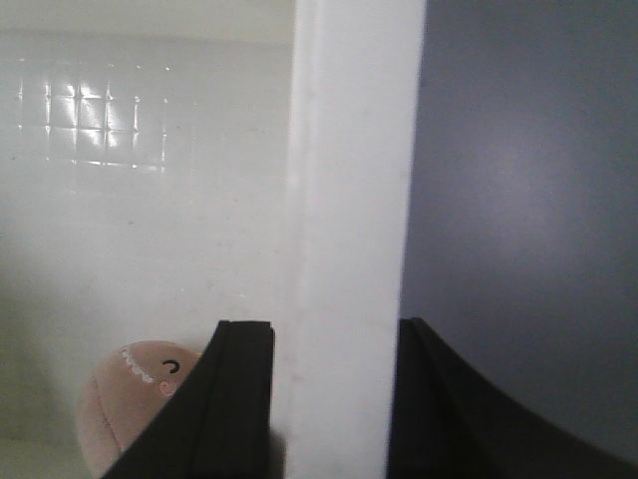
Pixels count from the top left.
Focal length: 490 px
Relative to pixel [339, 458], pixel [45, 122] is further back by 233 millimeters.
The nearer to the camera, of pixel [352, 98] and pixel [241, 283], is pixel [352, 98].
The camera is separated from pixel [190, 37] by 298 millimeters.
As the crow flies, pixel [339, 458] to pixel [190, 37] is 280 millimeters.
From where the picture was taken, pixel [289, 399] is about 75 millimeters away.
